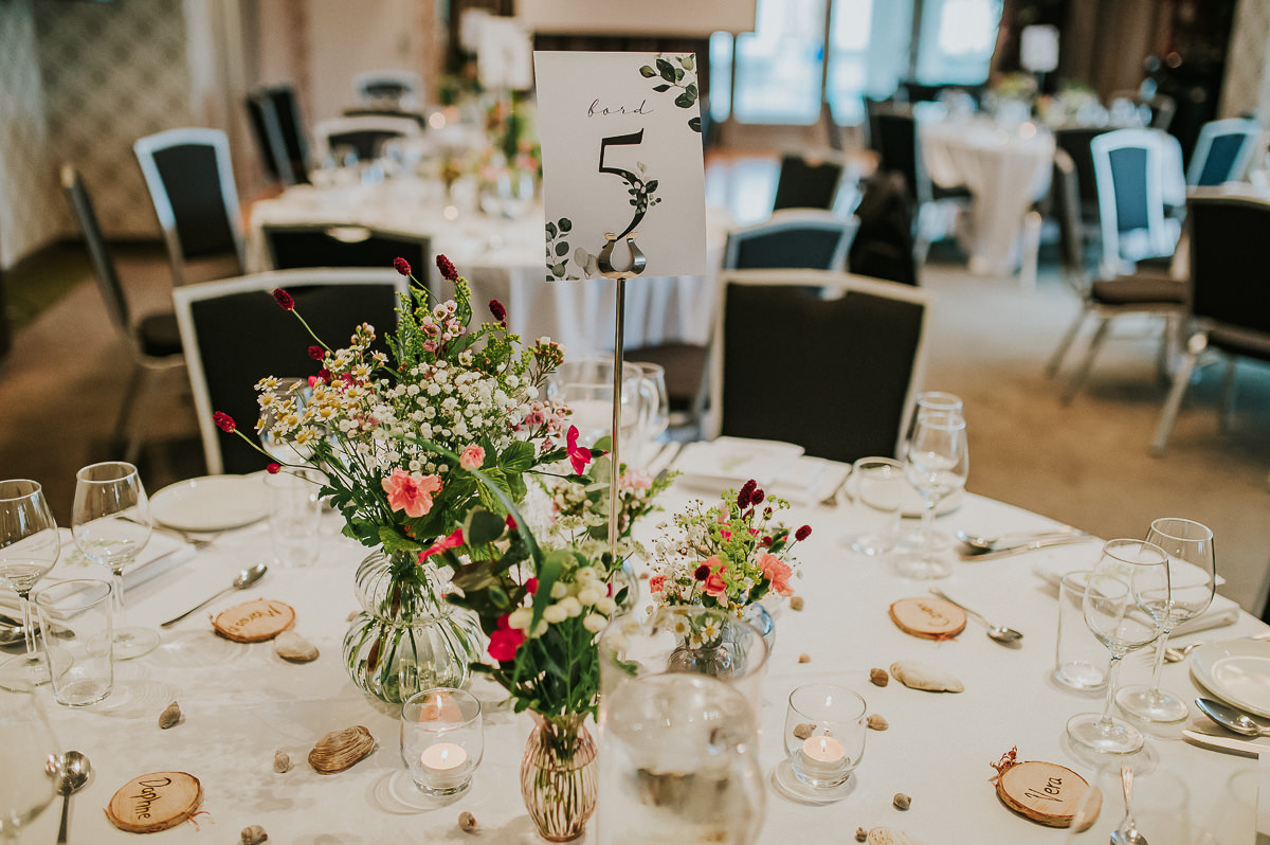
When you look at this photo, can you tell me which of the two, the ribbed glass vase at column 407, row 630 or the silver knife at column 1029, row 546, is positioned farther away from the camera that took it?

the silver knife

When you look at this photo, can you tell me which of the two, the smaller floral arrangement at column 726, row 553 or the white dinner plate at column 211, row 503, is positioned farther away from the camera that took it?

the white dinner plate

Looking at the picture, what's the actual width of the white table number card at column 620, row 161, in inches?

around 5.7 inches

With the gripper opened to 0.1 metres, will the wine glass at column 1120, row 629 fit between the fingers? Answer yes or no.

yes

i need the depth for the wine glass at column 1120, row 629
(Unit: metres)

around 1.503 metres

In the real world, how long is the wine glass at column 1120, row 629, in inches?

around 8.2 inches

